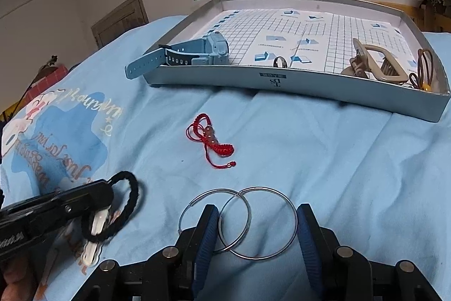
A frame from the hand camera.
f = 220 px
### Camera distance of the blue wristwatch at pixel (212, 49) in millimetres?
199mm

